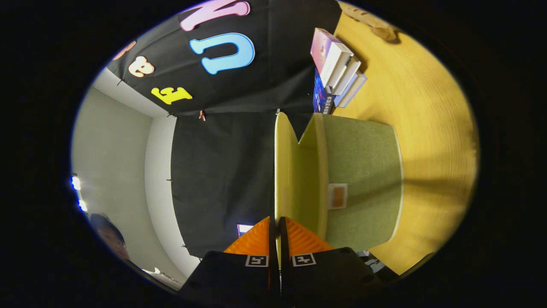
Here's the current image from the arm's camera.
Check if the storage box at (363, 179) is closer to camera than pixel (186, 122). Reply YES or NO.
YES
What's the camera's distance to pixel (339, 143) in centimetres? No need to be exact. Say it as you would aloud.
nineteen centimetres
When you look at this photo, can you tell me which of the two, pixel (383, 128) or pixel (295, 125), is positioned farther away from the camera that took it?
pixel (295, 125)
Q: distance between pixel (244, 121) and the storage box at (363, 179) in centimetres? No need to be exact. Say it as you would aloud.
one hundred thirteen centimetres
Tell me how far into the scene pixel (362, 232) sits, measured from the camera. [centimetres] No need to be exact. Say it as you would aloud.
sixteen centimetres
distance camera pixel (244, 121)
[centimetres] No need to be exact. Say it as you would aloud.
one hundred fifteen centimetres
